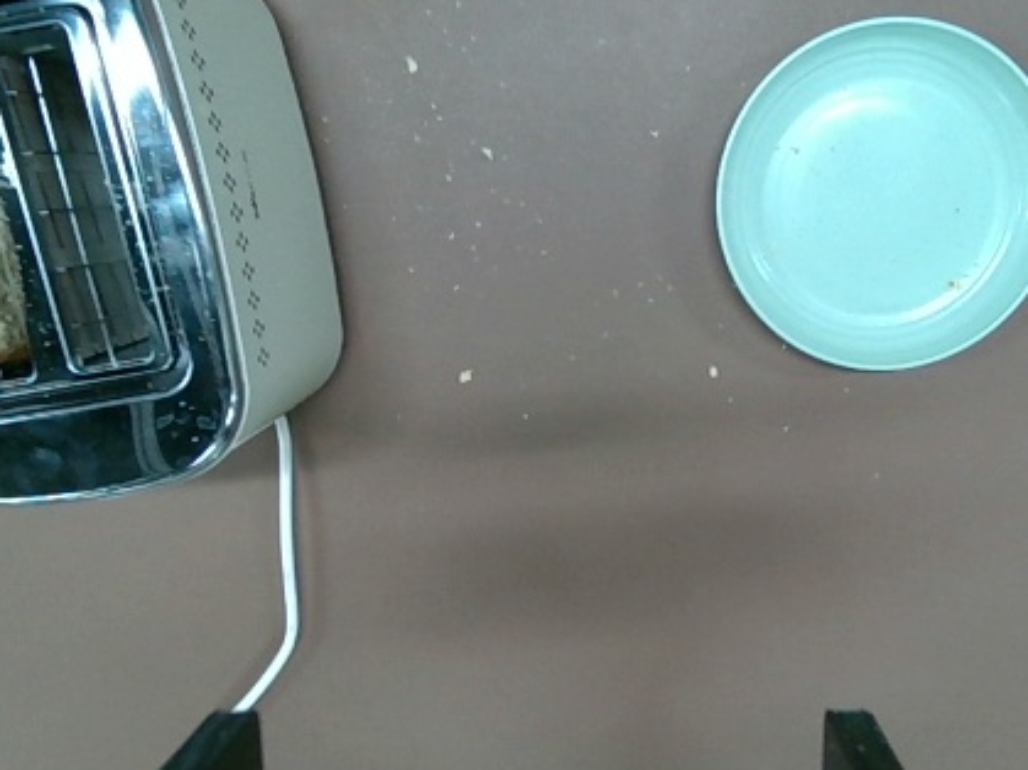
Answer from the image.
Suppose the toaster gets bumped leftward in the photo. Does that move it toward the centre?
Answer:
no
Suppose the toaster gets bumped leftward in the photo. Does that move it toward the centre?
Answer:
no
